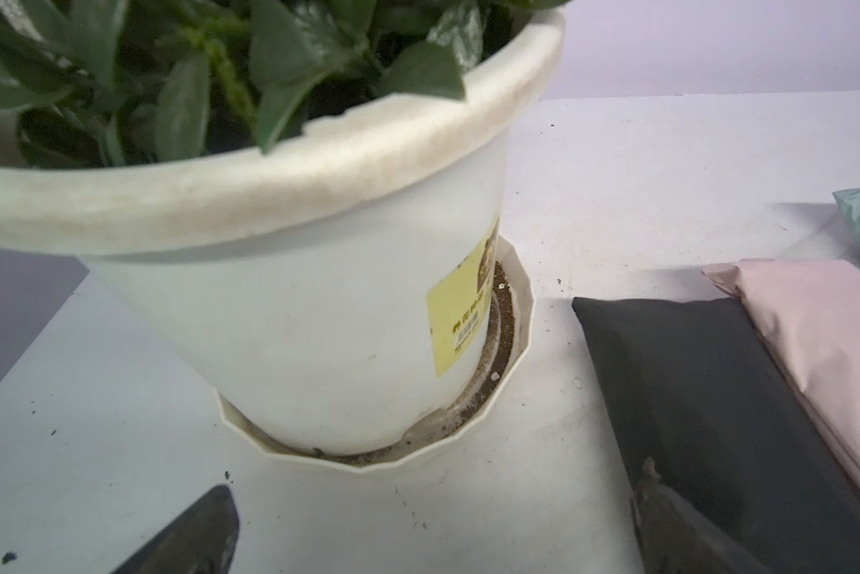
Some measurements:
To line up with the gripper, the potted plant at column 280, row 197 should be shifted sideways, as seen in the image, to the right.
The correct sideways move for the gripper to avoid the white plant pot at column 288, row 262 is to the right.
